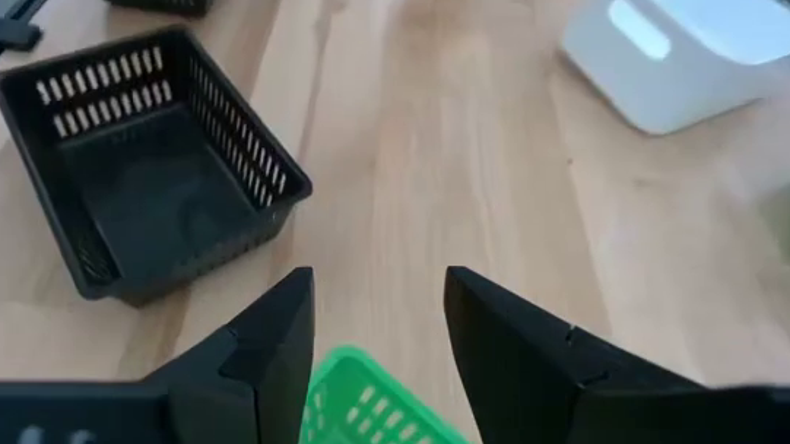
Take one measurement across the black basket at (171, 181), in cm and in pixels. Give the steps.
True span ≈ 11.1 cm
Edges: (41, 201), (252, 111)
Span in the image = √((252 - 41)² + (201 - 111)²) = 229 px
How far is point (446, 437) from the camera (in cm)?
16.9
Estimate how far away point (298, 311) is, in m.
0.080
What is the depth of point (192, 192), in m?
0.284
